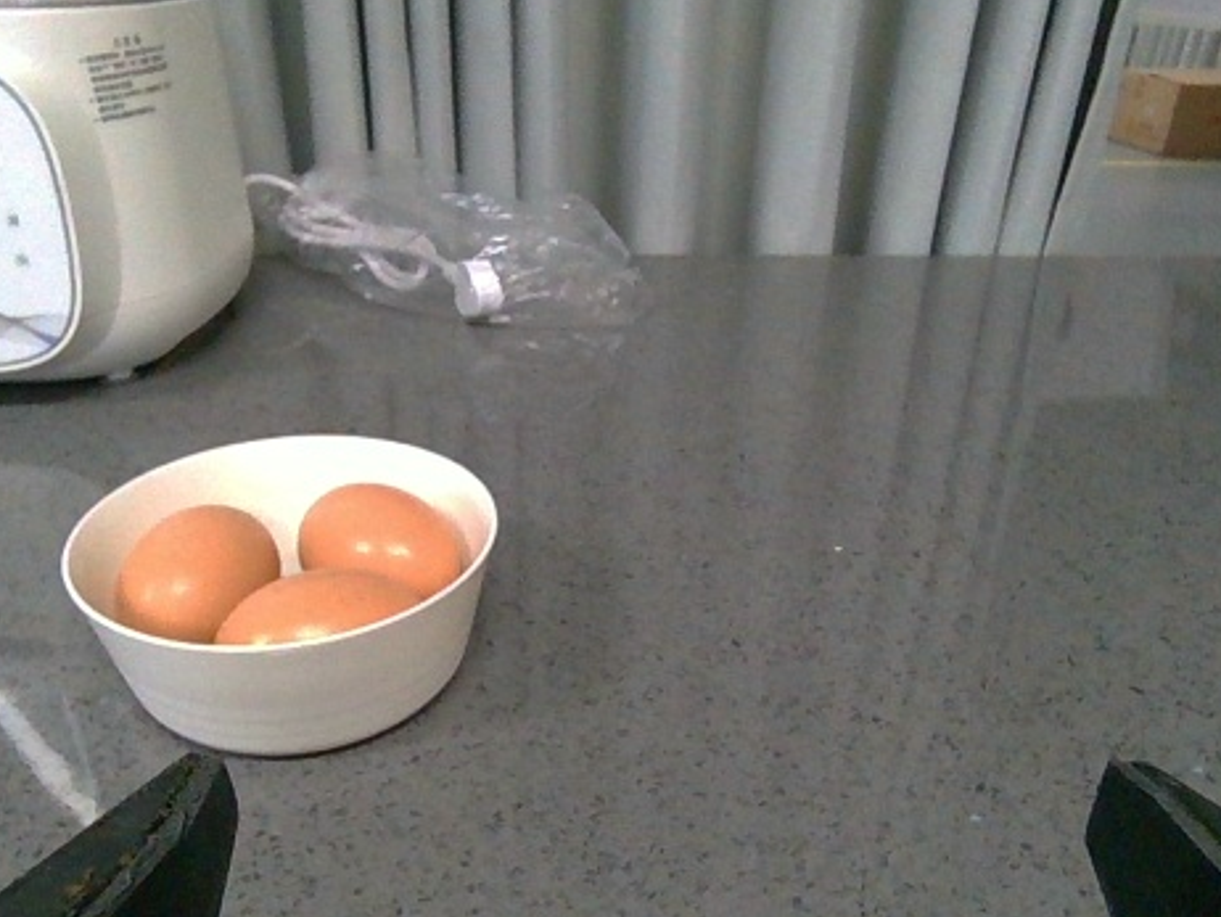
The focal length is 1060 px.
<question>is the white bowl located at (313, 696) thinner than 2 inches across</question>
<answer>nope</answer>
